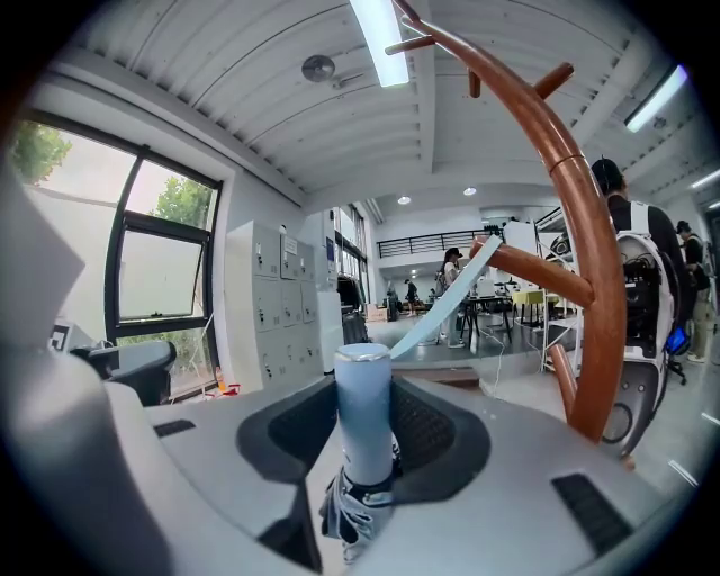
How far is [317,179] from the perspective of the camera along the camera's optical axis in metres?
2.15

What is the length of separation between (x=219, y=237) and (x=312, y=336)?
141.7 centimetres

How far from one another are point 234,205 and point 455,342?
3.39m

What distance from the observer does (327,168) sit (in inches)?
76.92

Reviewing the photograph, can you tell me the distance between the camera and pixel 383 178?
2122mm

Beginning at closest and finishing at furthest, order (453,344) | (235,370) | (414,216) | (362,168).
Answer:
(235,370) → (362,168) → (453,344) → (414,216)

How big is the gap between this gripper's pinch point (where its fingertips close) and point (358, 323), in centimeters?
313.7

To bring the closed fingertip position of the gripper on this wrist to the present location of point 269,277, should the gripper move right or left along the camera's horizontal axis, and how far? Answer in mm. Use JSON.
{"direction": "left", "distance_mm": 791}

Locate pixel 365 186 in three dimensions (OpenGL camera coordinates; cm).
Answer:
(2.0, 152.8, -221.6)

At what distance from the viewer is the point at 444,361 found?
200.2 centimetres

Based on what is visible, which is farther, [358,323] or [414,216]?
[414,216]

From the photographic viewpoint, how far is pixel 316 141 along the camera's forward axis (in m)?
1.48

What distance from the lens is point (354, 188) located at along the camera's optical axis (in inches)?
89.28

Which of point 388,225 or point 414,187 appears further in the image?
point 388,225

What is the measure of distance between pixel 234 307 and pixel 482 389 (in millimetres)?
2543

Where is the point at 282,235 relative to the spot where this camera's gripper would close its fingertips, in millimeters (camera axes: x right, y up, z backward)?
(-777, 601, -1407)

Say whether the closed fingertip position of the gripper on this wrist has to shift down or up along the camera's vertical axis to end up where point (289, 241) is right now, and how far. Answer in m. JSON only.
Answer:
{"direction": "up", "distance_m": 0.569}

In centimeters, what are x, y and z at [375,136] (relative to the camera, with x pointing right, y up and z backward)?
(12.7, 172.6, -149.4)

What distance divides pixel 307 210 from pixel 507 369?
12.140 feet

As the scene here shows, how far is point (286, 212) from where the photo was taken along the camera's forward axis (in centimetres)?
220.8

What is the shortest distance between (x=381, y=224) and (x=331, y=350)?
452.0 centimetres

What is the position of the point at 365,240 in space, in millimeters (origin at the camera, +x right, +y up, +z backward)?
(45, 1680, -5355)

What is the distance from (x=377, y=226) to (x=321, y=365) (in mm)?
4730

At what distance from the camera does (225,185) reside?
54.00 inches

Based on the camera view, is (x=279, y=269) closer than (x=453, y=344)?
Yes

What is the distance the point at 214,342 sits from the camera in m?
1.30

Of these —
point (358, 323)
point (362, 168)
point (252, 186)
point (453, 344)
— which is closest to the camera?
point (252, 186)
